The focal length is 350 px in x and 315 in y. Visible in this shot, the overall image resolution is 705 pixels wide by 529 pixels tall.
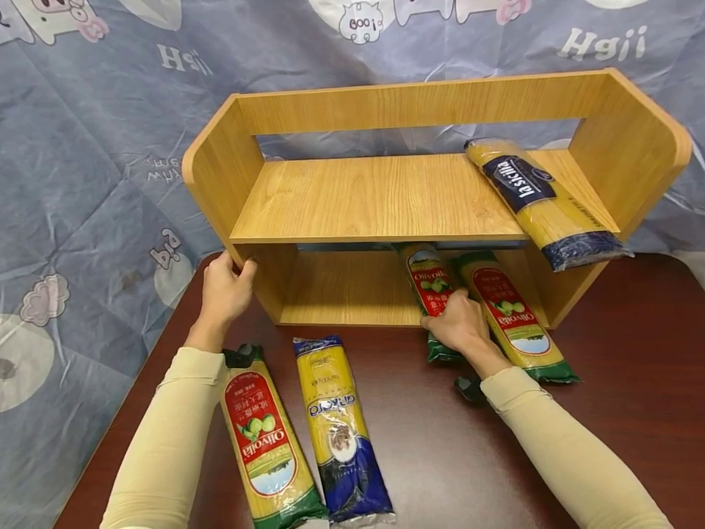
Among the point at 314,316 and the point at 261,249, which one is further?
the point at 314,316

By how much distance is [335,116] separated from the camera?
1.627 ft

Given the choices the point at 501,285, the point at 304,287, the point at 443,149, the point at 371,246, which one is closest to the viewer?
the point at 443,149

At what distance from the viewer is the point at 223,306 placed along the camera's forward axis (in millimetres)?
461

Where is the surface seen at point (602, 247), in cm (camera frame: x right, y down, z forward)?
(25.0, -1.9, 34.3)

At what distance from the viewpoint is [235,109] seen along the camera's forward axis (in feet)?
1.606

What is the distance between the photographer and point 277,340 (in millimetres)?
657

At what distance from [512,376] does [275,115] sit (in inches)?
19.84

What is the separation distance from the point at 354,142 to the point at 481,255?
1.137ft

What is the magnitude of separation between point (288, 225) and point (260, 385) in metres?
0.297

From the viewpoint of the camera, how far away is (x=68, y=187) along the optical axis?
556mm

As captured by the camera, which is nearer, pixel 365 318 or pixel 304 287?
pixel 365 318

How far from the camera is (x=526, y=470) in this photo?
466 millimetres

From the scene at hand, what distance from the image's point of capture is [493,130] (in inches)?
21.80

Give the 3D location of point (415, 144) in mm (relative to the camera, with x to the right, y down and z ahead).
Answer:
(99, -210, 547)

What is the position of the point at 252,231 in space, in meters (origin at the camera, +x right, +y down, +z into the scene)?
(-0.134, -0.049, 0.470)

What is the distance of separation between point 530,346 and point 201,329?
0.484 meters

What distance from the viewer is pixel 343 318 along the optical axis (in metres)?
0.654

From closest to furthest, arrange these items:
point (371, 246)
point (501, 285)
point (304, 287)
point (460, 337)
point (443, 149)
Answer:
point (460, 337), point (443, 149), point (501, 285), point (304, 287), point (371, 246)

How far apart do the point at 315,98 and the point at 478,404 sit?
1.801 ft

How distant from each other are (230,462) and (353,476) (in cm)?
17.8

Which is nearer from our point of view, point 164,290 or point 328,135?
point 328,135

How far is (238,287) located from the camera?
482 millimetres
